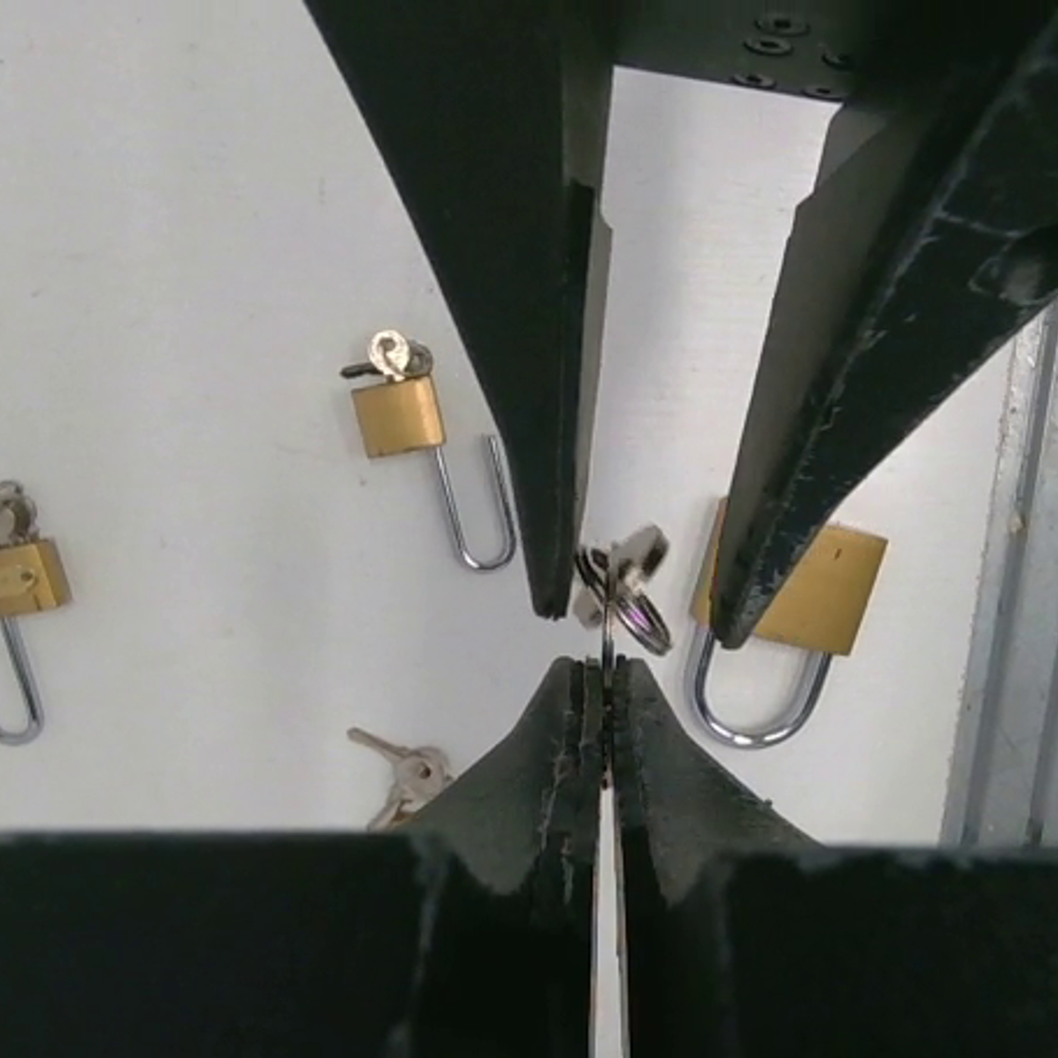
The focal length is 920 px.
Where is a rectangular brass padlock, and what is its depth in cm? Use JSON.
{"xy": [19, 580], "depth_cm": 33.7}
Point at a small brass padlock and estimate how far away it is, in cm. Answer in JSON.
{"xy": [398, 412], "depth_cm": 33.4}
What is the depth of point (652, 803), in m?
0.086
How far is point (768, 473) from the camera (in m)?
0.111
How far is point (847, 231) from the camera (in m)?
0.091
